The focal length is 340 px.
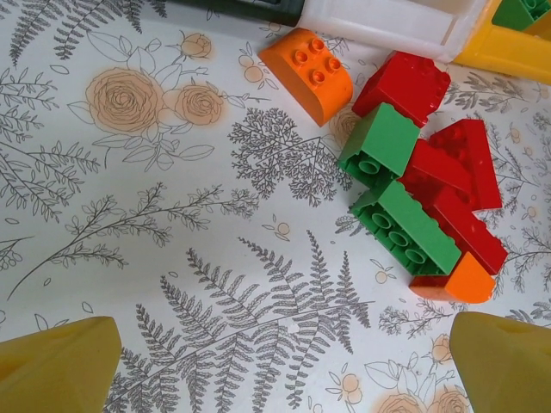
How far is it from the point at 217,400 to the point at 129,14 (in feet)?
0.741

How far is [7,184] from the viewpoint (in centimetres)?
16.2

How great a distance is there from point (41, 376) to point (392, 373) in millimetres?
198

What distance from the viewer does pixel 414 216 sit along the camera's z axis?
19.8cm

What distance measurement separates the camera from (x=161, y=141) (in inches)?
7.51

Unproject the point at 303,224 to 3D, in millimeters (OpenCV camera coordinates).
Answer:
(15, 11, 209)

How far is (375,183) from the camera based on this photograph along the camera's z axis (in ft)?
0.727

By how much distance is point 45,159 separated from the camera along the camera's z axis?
0.557ft

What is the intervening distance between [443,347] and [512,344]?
0.178 m

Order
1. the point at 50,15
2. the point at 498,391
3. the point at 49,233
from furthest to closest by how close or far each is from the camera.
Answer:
the point at 50,15 > the point at 49,233 > the point at 498,391

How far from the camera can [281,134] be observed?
0.216 metres

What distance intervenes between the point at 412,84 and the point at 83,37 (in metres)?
0.202

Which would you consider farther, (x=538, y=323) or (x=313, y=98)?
(x=538, y=323)

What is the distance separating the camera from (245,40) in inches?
8.71

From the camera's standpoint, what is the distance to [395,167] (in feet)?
0.658

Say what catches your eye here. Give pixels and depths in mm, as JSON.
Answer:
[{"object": "orange brick", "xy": [310, 64], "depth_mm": 211}, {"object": "long green brick", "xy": [409, 228], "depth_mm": 195}]

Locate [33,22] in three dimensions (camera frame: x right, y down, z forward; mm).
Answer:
(-133, -100, 181)

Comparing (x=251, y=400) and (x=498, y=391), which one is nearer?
(x=498, y=391)
